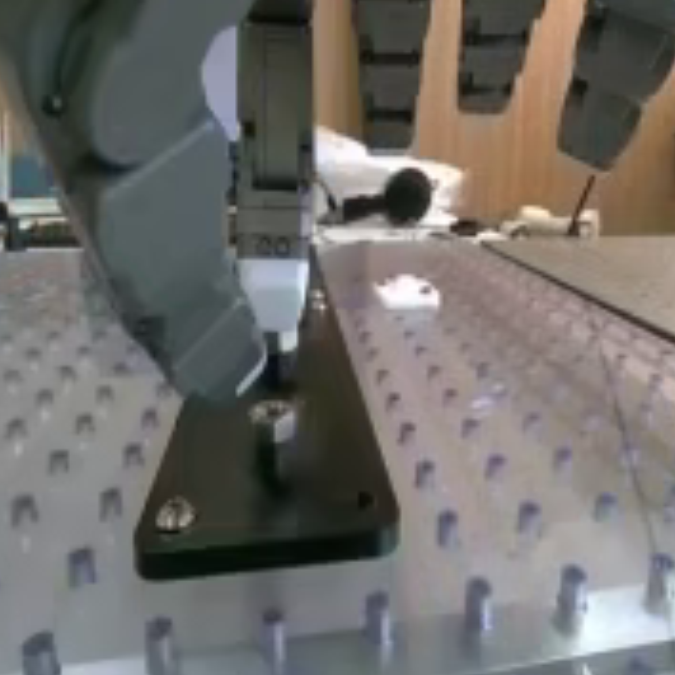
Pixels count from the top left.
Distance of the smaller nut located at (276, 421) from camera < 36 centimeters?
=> Yep
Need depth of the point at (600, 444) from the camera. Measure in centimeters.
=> 18.3 centimeters
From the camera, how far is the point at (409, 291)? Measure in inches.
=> 13.5 inches
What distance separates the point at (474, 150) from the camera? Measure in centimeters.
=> 275.2 centimeters
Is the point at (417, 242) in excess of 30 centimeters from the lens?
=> Yep
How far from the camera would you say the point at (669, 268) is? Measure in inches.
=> 17.1 inches
